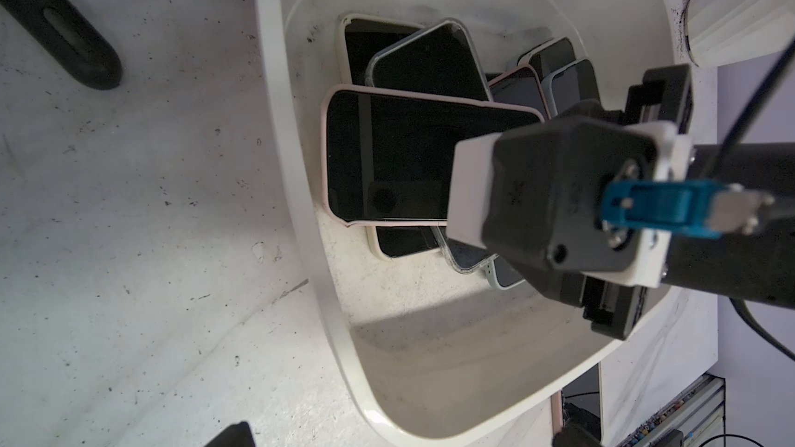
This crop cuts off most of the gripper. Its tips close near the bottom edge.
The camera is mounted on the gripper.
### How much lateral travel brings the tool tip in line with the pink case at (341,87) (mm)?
left: 38 mm

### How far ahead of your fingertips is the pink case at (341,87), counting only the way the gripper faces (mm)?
about 140 mm

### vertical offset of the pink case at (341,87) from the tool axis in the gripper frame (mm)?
up: 93 mm

